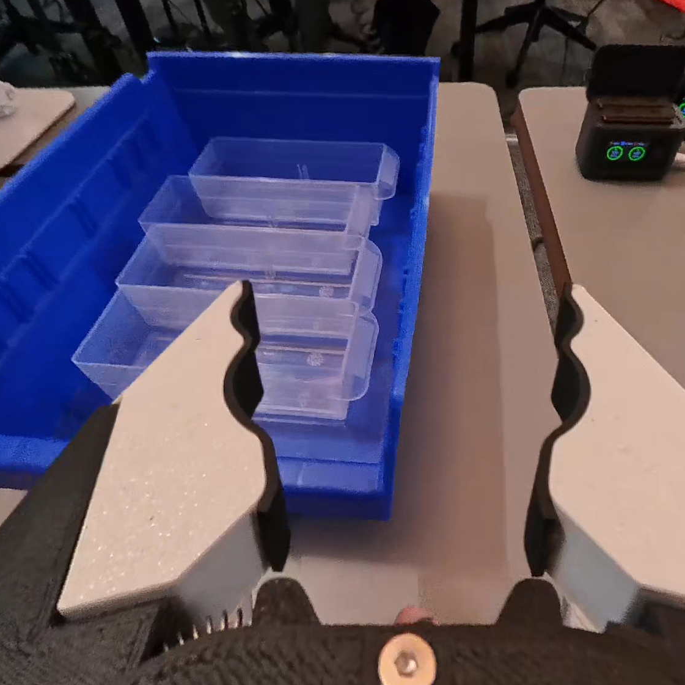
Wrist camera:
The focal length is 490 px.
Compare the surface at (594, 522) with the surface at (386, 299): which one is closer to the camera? surface at (594, 522)
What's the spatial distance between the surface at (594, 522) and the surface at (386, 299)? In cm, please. 27.1
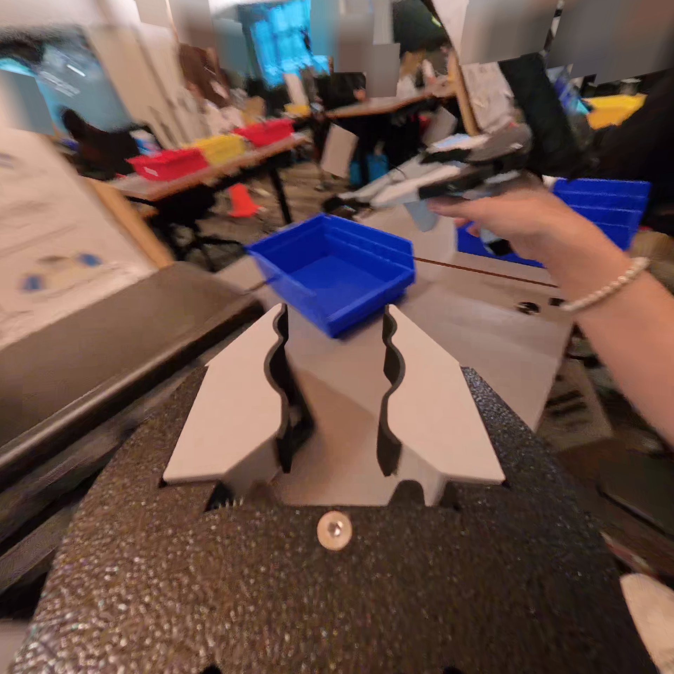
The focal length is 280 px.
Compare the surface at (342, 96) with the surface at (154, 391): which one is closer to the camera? surface at (154, 391)
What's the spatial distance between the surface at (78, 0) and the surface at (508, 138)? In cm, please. 823.0
